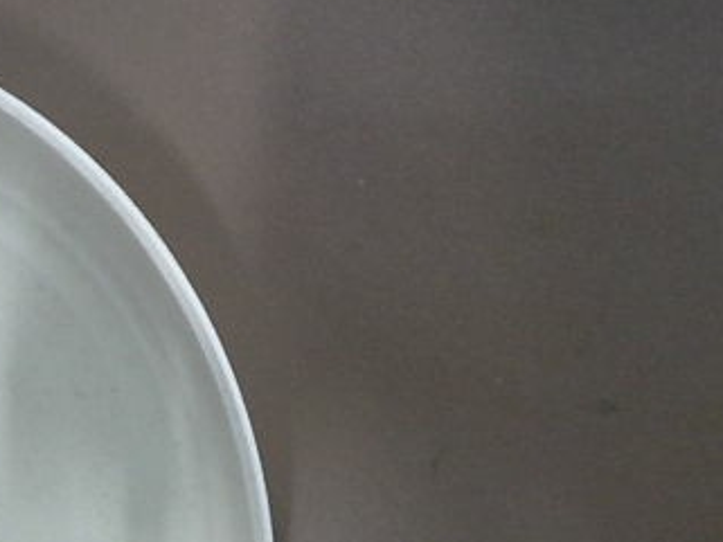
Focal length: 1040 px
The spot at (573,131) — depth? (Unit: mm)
around 200 millimeters
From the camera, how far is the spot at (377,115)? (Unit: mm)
around 203 millimeters
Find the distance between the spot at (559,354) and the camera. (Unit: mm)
around 202 millimeters
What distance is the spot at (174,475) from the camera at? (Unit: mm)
around 196 millimeters
